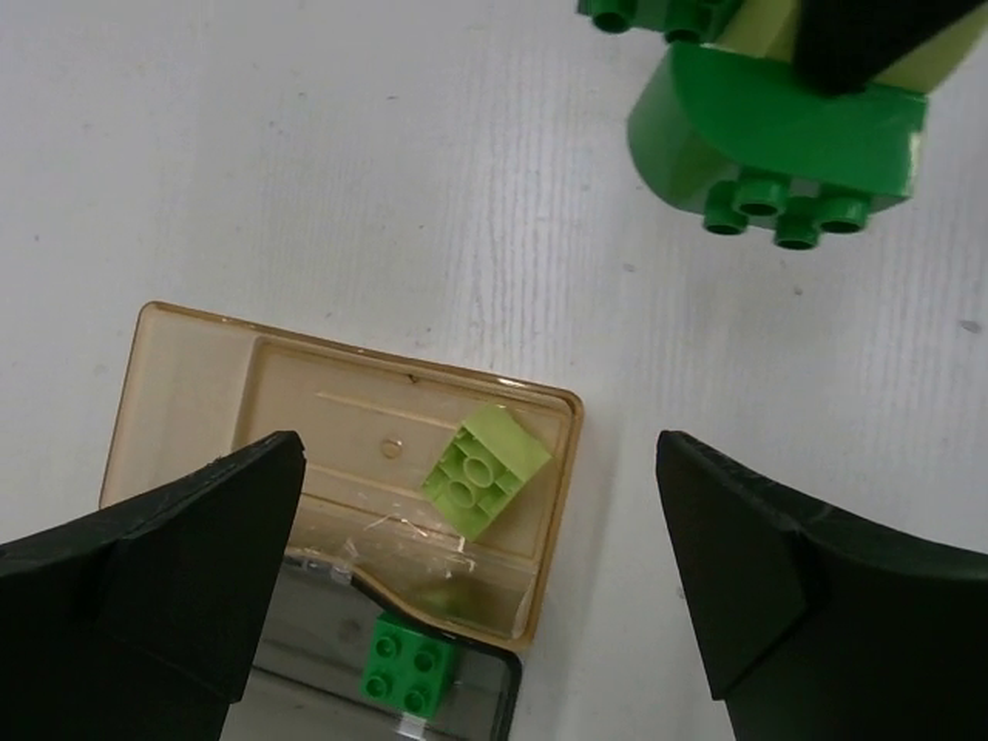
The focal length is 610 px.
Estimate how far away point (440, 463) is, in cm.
23.4
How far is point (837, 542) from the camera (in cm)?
7.8
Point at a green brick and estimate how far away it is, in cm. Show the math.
Pixel: (488, 462)
Edge pixels: (451, 442), (512, 499)
Apparent span = √((512 - 451)² + (499 - 442)²) = 83 px
Actual span ≈ 3.2 cm
Depth = focal length × actual span / apparent span = 610 × 3.2 / 83 = 23.5 cm
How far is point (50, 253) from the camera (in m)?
0.30
